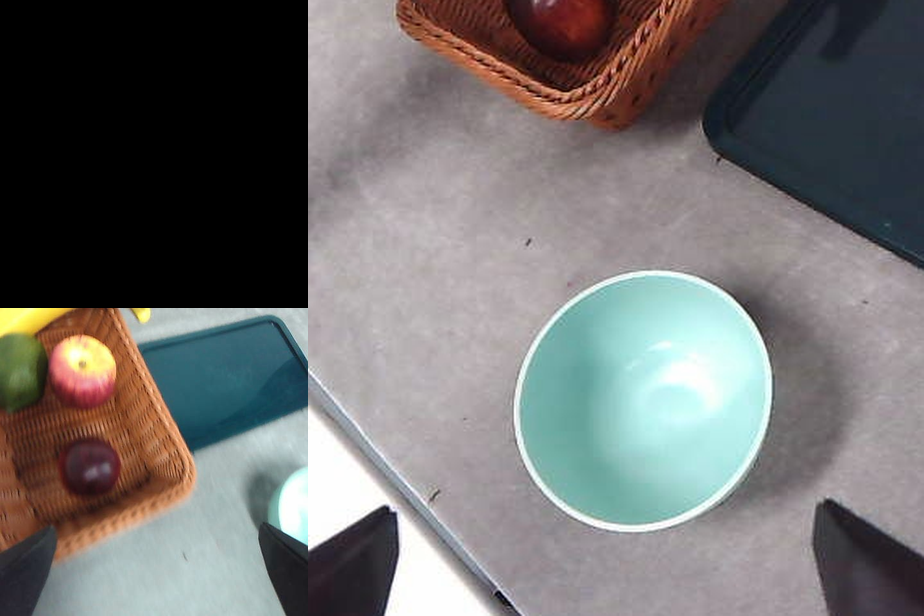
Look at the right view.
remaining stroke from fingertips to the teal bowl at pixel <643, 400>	0.236 metres
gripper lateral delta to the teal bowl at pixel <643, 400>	0.018 metres right
